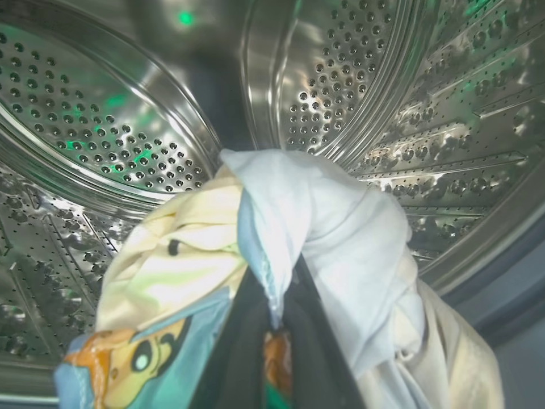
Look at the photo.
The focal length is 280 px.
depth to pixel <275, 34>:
0.275 m
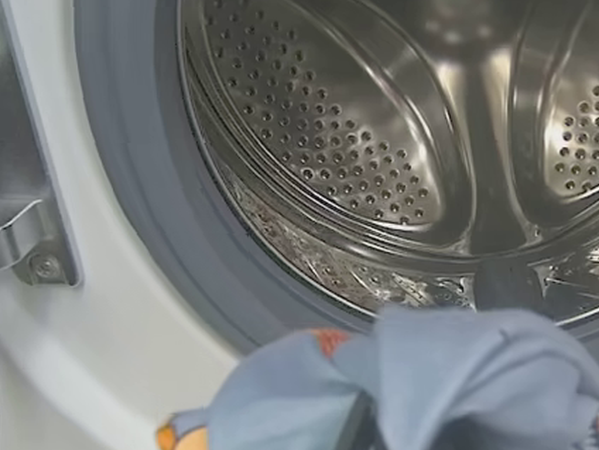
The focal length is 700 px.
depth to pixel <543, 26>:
0.569 m
